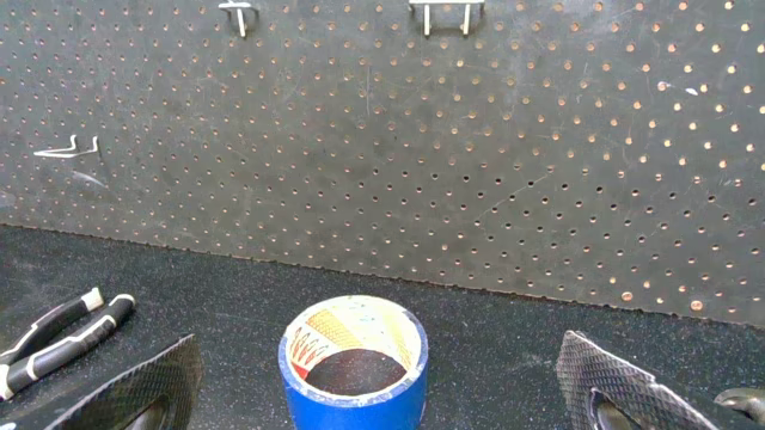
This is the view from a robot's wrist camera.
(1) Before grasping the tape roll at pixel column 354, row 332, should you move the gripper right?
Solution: nope
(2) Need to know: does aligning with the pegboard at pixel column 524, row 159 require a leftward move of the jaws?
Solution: nope
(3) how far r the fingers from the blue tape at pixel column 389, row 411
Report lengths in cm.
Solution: 13.2
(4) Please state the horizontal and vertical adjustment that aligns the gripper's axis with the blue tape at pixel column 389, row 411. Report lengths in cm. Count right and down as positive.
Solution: 0.3, 11.6
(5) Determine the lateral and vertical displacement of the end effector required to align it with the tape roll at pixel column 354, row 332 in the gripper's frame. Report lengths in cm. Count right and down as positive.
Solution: -2.2, 13.4
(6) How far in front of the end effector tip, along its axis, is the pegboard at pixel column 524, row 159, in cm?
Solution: 22.6
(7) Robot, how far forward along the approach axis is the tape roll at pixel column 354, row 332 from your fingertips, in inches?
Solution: 5.4
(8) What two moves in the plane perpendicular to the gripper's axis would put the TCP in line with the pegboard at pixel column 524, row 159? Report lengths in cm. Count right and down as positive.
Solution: 11.0, 3.2
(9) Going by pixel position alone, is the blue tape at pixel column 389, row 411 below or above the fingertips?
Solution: below
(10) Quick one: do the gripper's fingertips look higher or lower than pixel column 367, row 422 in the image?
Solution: higher
